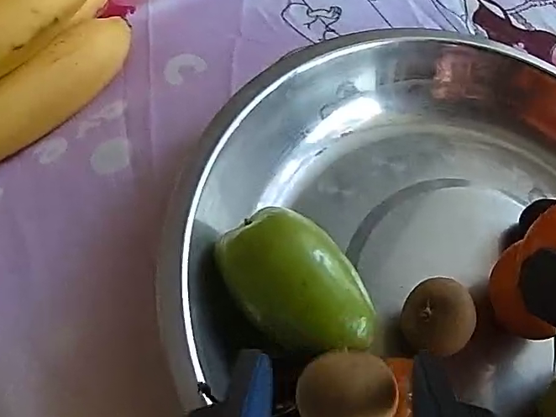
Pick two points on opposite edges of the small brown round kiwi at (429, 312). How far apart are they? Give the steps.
Physical span ~ 2.5 cm
Edges: (403, 305), (475, 326)
Apparent span = sqrt((475 - 403)**2 + (326 - 305)**2) = 75 px
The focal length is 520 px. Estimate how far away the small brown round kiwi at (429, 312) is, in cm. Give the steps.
Distance from the camera = focal length * physical span / apparent span = 520 * 2.5 / 75 = 17.3 cm
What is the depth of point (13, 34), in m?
0.160
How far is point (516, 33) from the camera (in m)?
0.285
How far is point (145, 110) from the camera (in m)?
0.208
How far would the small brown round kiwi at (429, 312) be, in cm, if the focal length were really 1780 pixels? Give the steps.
Distance from the camera = focal length * physical span / apparent span = 1780 * 2.5 / 75 = 59.3 cm
